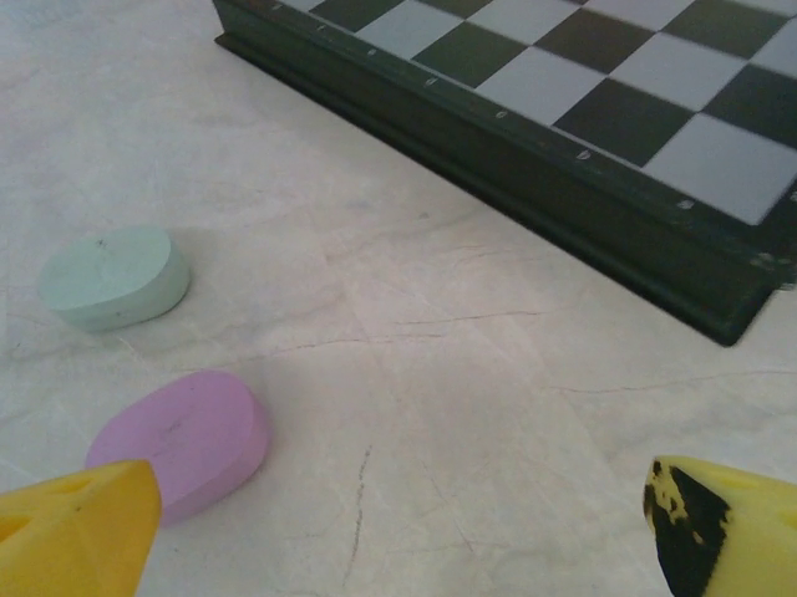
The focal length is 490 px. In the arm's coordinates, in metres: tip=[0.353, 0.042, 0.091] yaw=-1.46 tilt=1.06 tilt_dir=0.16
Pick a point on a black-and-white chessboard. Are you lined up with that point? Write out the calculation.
Black-and-white chessboard: pixel (627, 127)
Spot straight below the gripper: (423, 546)
Error right in the image ≈ 0.089 m
Error up in the image ≈ 0.139 m
Image right, in the arm's axes = (cos(yaw), sin(yaw)) = (cos(-1.46), sin(-1.46)) = (0.111, -0.994)
Image up, in the arm's axes = (-sin(yaw), cos(yaw)) = (0.994, 0.111)
Move = error right × image right + error up × image up = 0.089 × (0.111, -0.994) + 0.139 × (0.994, 0.111) = (0.148, -0.073) m
Goal = tip + move = (0.353, 0.042) + (0.148, -0.073) = (0.501, -0.031) m
Distance to move = √(0.148² + (-0.073)²) = 0.165 m
Lined up (within 0.02 m)? 0.165 ≥ 0.02, so no
